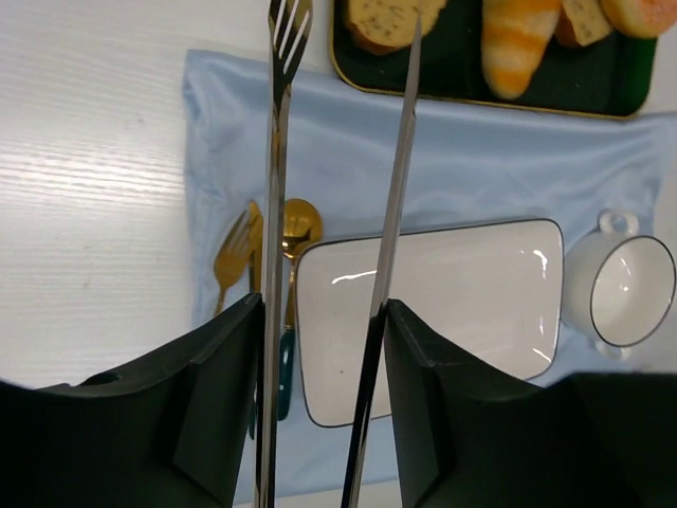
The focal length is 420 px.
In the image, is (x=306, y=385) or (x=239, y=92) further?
(x=306, y=385)

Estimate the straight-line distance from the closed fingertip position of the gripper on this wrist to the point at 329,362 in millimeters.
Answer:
203

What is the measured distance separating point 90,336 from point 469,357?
11.67 inches

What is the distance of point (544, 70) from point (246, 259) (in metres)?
0.309

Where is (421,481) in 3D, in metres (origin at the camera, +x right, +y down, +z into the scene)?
(0.016, 0.043, 0.080)

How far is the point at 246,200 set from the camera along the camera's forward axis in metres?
0.310

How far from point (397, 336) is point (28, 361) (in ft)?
0.978

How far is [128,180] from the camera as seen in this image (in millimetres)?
288

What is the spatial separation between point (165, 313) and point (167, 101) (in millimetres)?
153

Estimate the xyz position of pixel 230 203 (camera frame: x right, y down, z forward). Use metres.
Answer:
(-0.079, -0.040, 0.304)

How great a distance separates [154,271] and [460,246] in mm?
243

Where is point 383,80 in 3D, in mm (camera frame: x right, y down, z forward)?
(35, -138, 324)

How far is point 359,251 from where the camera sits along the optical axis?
12.70 inches

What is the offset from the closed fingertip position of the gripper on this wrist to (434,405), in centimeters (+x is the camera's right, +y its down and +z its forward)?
(2.2, 0.8, -8.1)

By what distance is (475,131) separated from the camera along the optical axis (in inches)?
13.32

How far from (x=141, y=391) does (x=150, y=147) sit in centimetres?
26.5

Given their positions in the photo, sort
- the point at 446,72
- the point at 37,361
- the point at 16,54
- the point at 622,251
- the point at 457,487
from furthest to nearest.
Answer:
1. the point at 622,251
2. the point at 446,72
3. the point at 37,361
4. the point at 16,54
5. the point at 457,487

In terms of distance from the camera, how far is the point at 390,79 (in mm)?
326

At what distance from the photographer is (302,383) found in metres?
0.324

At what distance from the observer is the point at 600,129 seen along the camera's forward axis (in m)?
0.368

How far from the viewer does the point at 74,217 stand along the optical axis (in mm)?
282

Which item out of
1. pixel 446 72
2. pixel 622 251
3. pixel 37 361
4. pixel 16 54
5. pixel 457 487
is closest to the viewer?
pixel 457 487

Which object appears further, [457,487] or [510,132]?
[510,132]

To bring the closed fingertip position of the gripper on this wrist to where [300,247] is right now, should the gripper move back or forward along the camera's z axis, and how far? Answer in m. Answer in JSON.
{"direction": "forward", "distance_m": 0.171}

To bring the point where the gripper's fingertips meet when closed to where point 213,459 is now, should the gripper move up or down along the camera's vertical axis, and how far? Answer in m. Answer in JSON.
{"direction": "down", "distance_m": 0.029}

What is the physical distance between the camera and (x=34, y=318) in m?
0.285

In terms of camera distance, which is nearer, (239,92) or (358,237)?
(239,92)
